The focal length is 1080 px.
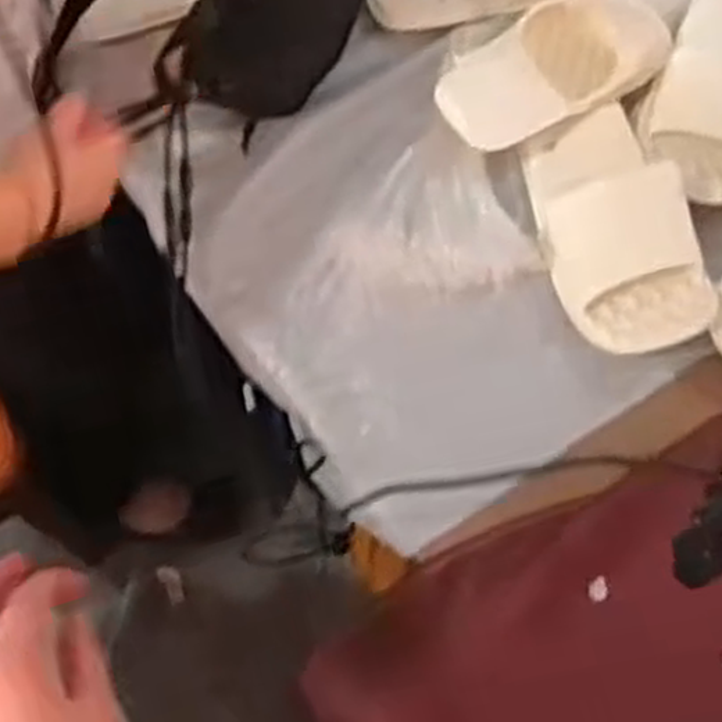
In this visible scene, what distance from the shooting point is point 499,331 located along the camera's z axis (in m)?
0.883

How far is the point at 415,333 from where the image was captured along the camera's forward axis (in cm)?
87.5

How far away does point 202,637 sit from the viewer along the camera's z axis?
5.013 feet

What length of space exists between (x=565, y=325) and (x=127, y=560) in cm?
85.6

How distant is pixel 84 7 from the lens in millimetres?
939

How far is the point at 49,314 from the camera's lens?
4.428ft

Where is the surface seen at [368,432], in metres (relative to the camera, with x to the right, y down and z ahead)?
(0.006, 0.056, 0.839)

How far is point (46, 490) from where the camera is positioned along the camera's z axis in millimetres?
1375

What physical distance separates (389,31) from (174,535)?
2.630 ft

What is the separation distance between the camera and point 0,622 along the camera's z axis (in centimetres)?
52.0

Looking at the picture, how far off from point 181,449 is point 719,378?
813 millimetres

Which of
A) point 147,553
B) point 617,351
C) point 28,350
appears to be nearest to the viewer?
point 617,351

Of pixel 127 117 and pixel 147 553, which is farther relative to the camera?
pixel 147 553

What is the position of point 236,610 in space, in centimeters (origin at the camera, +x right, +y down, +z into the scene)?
(-17.8, 35.7, 153.7)

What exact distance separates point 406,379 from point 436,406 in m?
0.032

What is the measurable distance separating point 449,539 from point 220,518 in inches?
31.39

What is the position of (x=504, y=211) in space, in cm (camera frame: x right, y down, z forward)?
(11.9, -12.4, 90.7)

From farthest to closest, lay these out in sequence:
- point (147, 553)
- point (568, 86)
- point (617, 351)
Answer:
point (147, 553)
point (568, 86)
point (617, 351)

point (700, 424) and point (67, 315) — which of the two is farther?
point (67, 315)

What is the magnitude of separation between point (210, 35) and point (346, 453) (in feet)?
1.157

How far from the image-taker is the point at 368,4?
1016 millimetres

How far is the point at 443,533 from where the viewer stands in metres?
0.788

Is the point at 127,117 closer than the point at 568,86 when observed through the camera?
Yes
